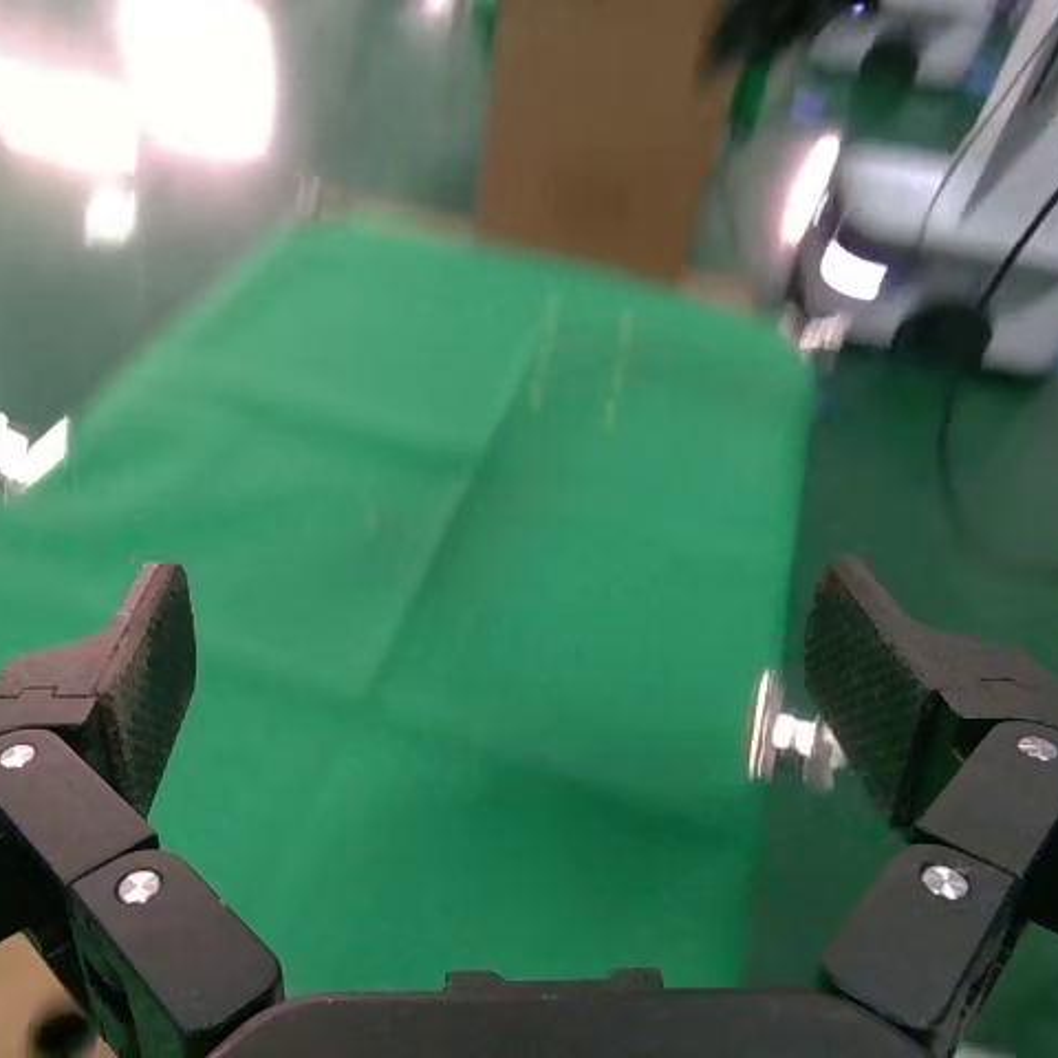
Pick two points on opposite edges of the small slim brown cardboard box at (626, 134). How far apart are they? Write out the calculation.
Actual size ≈ 41.1 cm
Endpoints: (491, 121), (719, 143)
Size in pixels = √((719 − 491)² + (143 − 121)²) = 229 px
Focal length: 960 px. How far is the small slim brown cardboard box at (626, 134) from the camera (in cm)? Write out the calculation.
Depth = focal length × actual size ÷ size in pixels = 960 × 41.1 ÷ 229 = 172.3 cm
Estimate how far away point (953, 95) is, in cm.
417.4
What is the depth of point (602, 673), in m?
0.68
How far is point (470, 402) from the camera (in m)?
0.89
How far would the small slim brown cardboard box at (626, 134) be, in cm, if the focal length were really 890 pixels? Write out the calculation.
Depth = focal length × actual size ÷ size in pixels = 890 × 41.1 ÷ 229 = 159.7 cm
